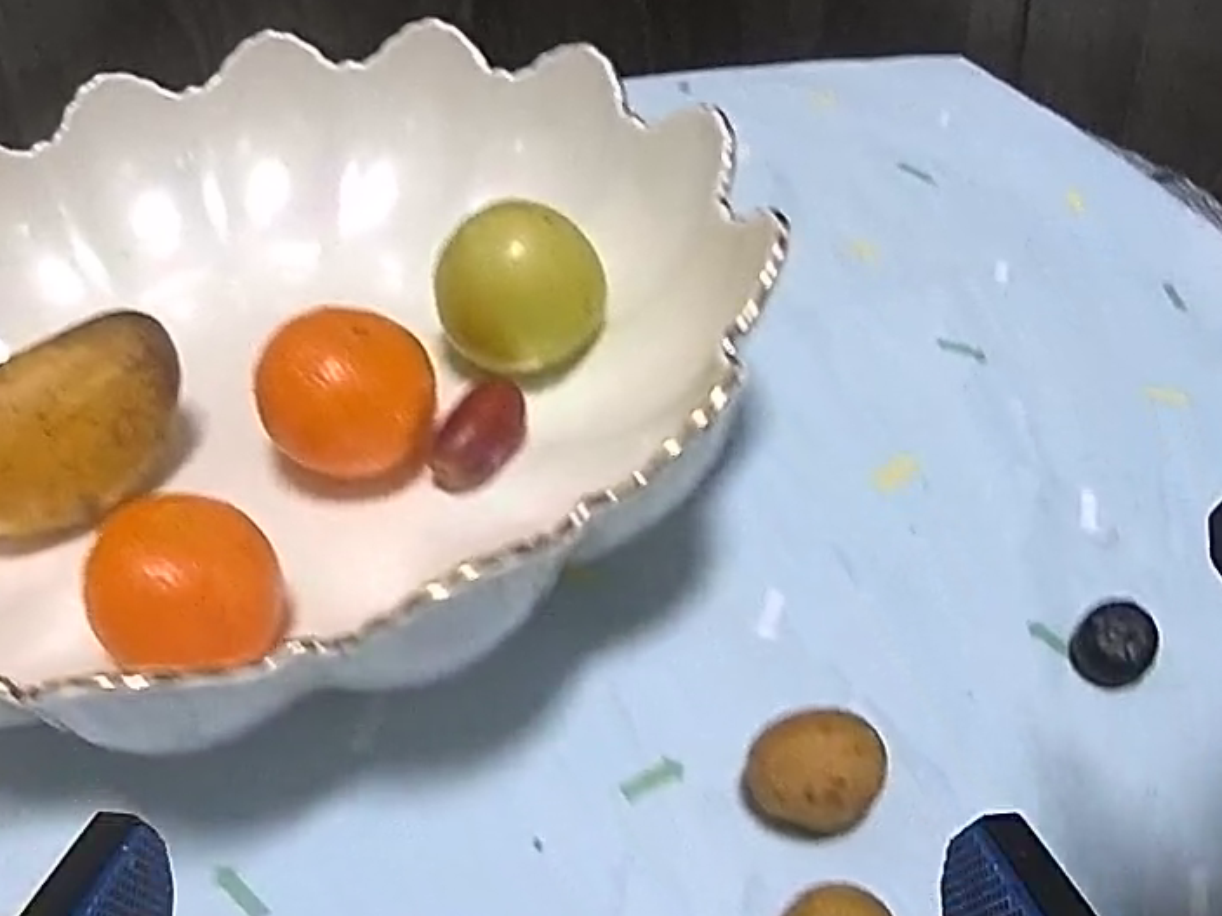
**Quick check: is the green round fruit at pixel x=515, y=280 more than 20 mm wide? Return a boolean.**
True

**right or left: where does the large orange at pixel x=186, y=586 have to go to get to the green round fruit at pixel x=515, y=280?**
Right

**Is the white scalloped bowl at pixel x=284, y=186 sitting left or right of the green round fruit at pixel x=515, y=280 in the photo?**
Left

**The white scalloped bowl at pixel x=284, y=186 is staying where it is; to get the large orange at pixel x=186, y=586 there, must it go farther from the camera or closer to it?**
Farther

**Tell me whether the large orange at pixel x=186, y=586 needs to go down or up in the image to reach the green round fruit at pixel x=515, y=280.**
Up

